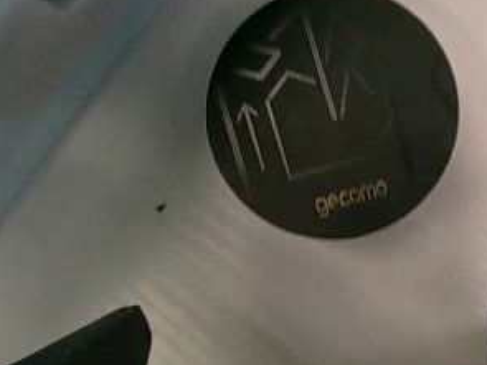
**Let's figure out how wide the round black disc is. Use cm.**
6.4 centimeters

